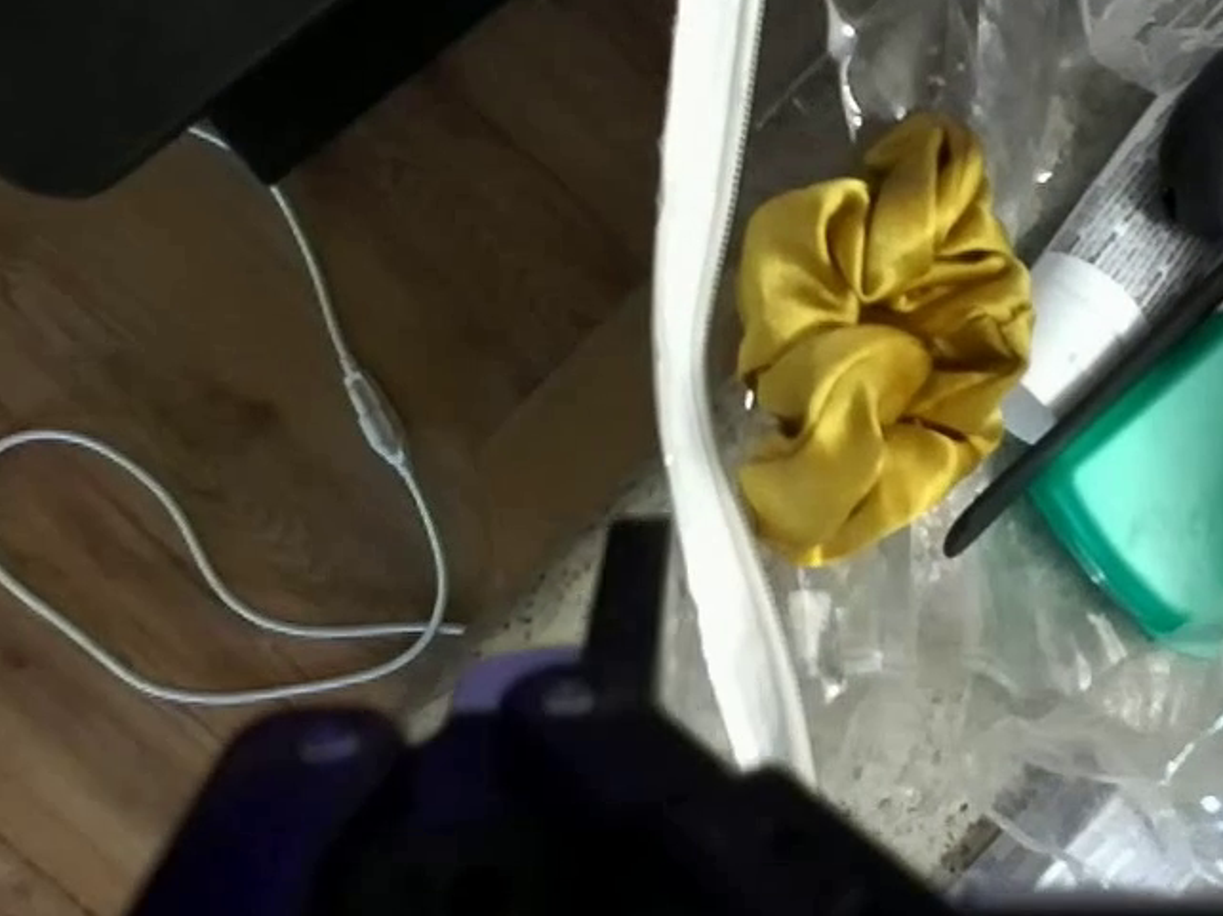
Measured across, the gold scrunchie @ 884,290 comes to 6.1 centimeters.
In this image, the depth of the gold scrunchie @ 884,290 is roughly 28.6 centimeters.
